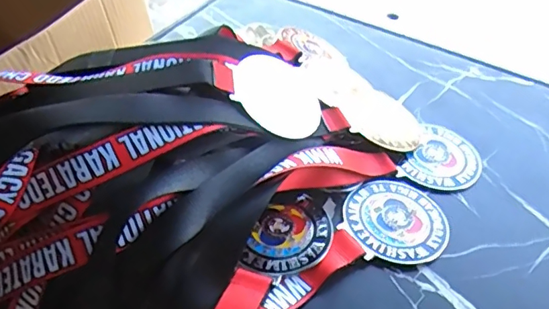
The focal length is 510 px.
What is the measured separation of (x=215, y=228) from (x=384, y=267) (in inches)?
4.62

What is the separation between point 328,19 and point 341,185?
0.26 m

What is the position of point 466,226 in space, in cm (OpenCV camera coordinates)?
(14.1, 5.3, 37.3)

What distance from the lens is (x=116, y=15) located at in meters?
0.62

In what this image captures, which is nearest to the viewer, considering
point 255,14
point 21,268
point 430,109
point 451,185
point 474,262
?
point 21,268

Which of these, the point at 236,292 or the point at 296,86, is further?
the point at 296,86

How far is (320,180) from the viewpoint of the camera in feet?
1.23

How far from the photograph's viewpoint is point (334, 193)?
0.39 m

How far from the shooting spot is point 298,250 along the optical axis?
340 millimetres

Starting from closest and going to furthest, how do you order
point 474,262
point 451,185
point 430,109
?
1. point 474,262
2. point 451,185
3. point 430,109

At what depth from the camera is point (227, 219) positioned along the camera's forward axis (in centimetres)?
32.7

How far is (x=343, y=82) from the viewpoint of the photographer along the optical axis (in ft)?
1.48

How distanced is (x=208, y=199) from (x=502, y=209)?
0.23m

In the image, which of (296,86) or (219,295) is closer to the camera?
(219,295)

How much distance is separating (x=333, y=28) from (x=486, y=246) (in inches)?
11.50

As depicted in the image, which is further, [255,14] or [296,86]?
[255,14]

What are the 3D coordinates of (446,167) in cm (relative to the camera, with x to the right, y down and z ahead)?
(14.0, 1.1, 41.2)

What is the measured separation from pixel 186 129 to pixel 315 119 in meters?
0.11

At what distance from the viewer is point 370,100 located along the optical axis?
0.45m

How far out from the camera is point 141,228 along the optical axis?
0.32m

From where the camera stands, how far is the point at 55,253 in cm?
30.6

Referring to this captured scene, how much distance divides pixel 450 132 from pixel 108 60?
293mm

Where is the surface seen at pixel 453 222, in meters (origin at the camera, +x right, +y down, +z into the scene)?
(0.132, 0.050, 0.374)
